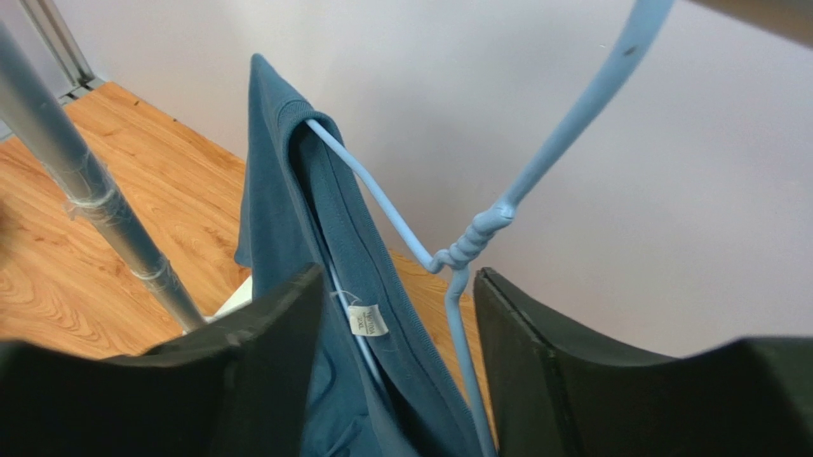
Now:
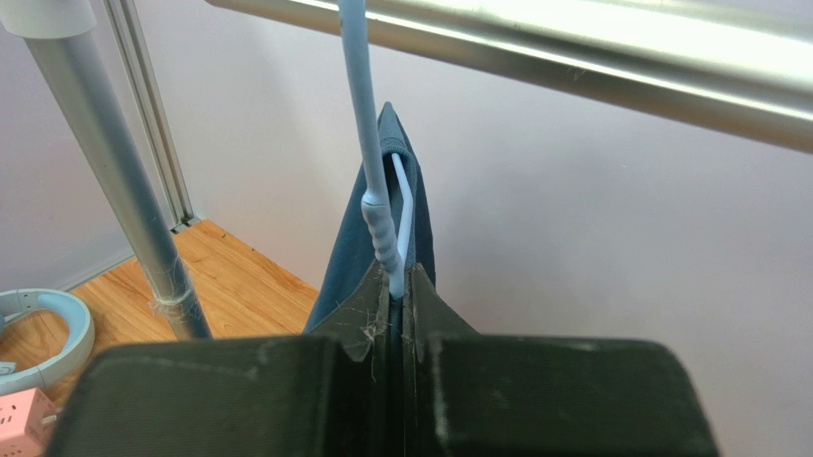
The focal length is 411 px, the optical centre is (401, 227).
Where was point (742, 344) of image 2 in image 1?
[678, 239]
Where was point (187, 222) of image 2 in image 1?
[86, 84]
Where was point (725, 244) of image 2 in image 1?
[689, 143]
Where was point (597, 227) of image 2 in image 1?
[561, 117]
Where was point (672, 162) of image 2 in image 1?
[658, 47]
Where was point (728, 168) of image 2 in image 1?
[717, 58]
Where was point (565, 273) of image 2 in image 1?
[519, 163]
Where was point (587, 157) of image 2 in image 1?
[561, 32]
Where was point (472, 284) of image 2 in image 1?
[420, 169]
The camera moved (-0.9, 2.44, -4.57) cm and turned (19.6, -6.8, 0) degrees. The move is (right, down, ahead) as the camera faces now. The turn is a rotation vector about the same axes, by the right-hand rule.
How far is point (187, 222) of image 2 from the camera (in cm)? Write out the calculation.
Match in image 1: (86, 84)
Lens distortion: small
Without the rotation = (86, 84) rotated by (-19.6, 6.8, 0) degrees = (171, 235)
Disparity in x = 171 - 187 = -16 px
Pixels from centre = 171 - 401 = -230 px
Depth = (focal length * move right - pixels from centre * move ahead) / disparity = (411 * (-0.9) - (-230) * (-4.57)) / (-16) = (-369.9 - 1051.1) / (-16) = -1421 / (-16) = 88.8 cm
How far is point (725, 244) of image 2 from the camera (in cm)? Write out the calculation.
Match in image 1: (689, 143)
Lens distortion: small
Without the rotation = (689, 143) rotated by (-19.6, 6.8, 0) degrees = (765, 284)
Disparity in x = 765 - 725 = 40 px
Pixels from centre = 765 - 401 = 364 px
Depth = (focal length * move right - pixels from centre * move ahead) / disparity = (411 * (-0.9) - 364 * (-4.57)) / 40 = (-369.9 - (-1663.48)) / 40 = 1293.58 / 40 = 32.3 cm
